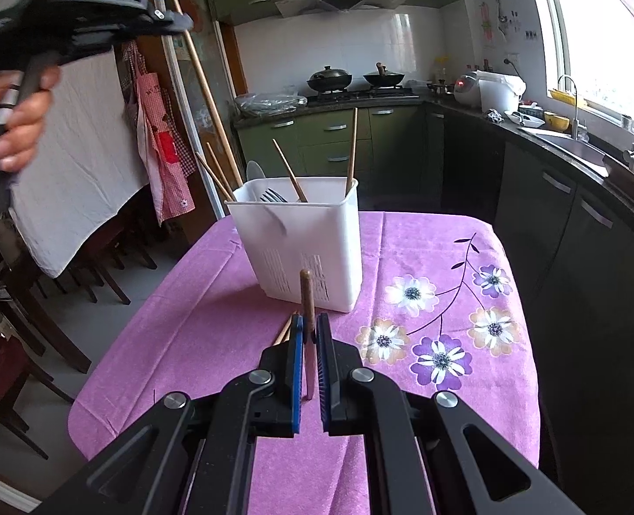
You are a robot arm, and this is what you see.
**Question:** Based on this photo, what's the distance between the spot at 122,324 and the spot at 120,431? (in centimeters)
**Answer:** 156

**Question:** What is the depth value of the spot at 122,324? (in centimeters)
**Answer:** 139

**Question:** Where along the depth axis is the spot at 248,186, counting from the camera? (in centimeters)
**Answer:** 32

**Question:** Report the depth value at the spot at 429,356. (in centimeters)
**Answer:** 27

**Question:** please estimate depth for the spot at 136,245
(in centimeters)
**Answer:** 179

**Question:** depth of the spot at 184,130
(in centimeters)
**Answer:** 108

